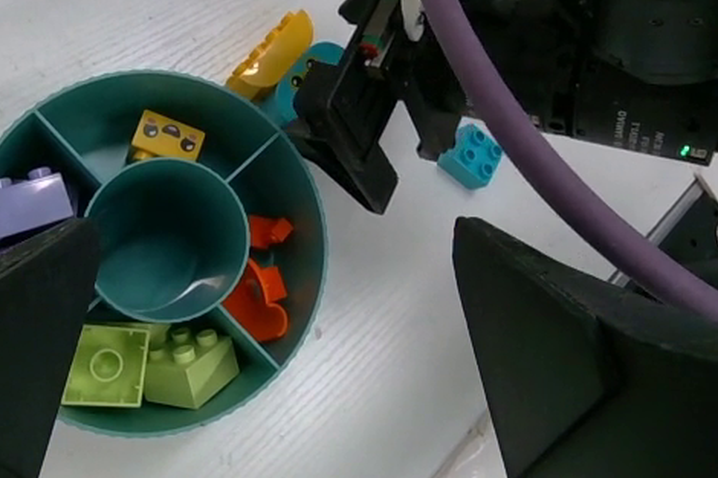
Should someone behind the camera, looking the same way, grab the round teal dish seen at x=78, y=133 with their left or right hand if they want to reach across their body?
A. right B. left
A.

If the photo were rotated 360 degrees, which side would the round teal dish seen at x=78, y=133 end up on, left or right?
A. right B. left
B.

